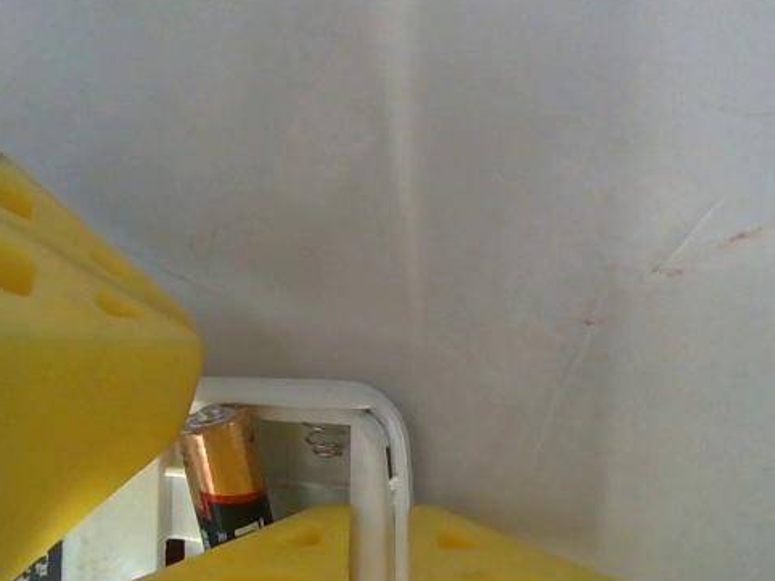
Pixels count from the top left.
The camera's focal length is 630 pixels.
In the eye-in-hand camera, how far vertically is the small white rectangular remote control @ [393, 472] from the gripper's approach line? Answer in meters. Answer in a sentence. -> Go 0.011 m up.
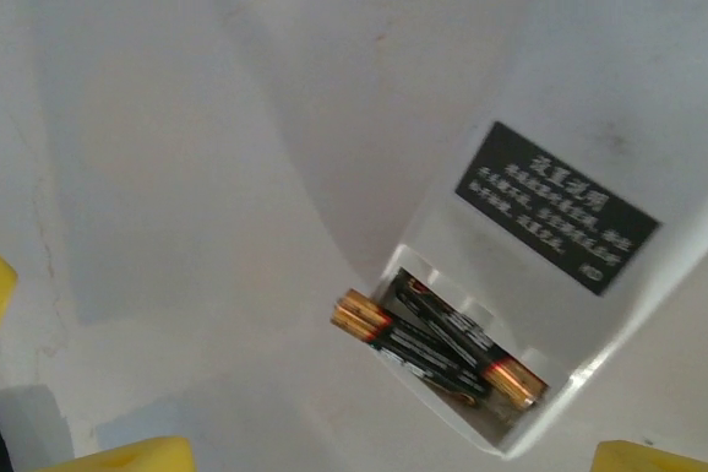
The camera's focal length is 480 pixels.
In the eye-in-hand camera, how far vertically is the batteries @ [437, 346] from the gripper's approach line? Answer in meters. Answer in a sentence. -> Go 0.009 m up.
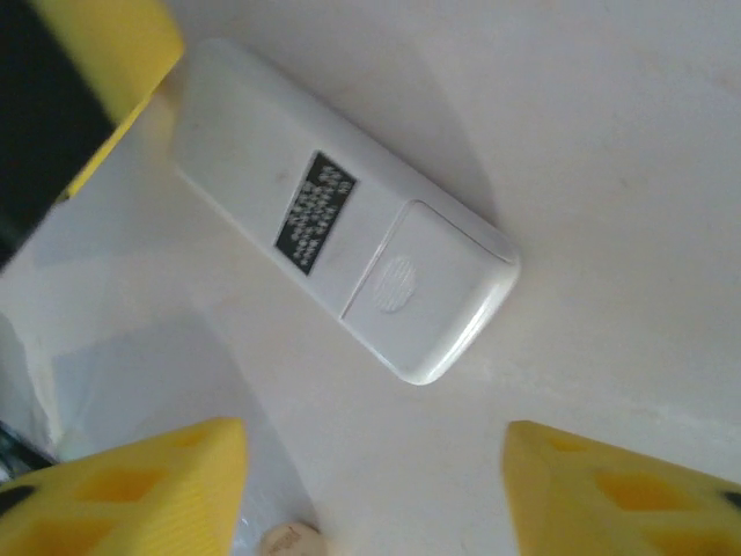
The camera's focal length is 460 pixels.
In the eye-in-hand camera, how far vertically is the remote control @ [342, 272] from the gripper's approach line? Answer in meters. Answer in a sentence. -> Go 0.010 m up.
